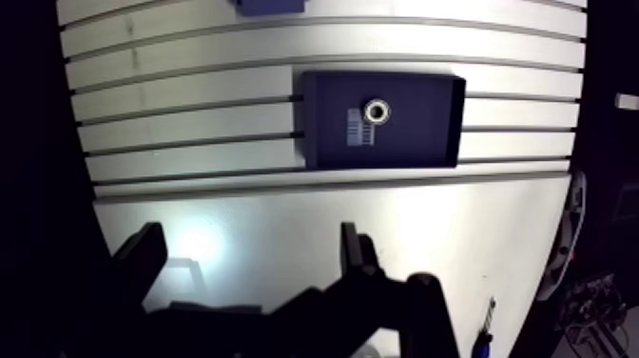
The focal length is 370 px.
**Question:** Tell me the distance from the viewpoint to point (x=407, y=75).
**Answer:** 44.1 centimetres.

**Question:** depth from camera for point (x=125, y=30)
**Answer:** 41.0 centimetres.

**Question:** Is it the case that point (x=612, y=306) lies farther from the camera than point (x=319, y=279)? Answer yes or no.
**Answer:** Yes.

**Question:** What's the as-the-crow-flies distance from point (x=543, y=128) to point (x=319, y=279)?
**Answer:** 43.9 centimetres.

